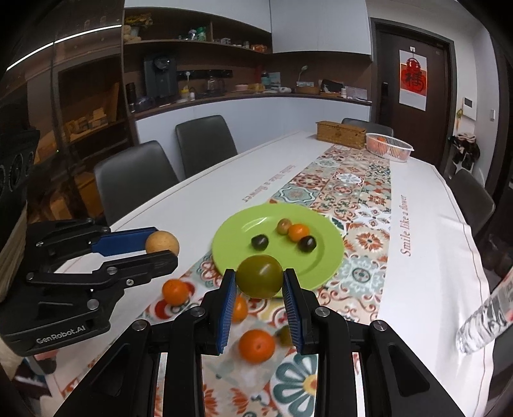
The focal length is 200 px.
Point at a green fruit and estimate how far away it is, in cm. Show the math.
Location: (259, 275)
Edges: (259, 254), (259, 298)
Apparent size = 298 - 254 = 44 px
True size ≈ 2.5 cm
Depth = focal length · true size / apparent size = 200 · 2.5 / 44 = 11.4 cm
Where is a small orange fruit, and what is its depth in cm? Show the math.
Location: (298, 230)
Edges: (289, 237), (306, 225)
Apparent size = √((306 - 289)² + (237 - 225)²) = 21 px
True size ≈ 3.5 cm
Depth = focal length · true size / apparent size = 200 · 3.5 / 21 = 33.3 cm
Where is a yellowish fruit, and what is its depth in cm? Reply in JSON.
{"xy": [159, 241], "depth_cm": 12.8}
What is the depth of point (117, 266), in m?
0.090
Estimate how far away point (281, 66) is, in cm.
175.5
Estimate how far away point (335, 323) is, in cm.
6.6
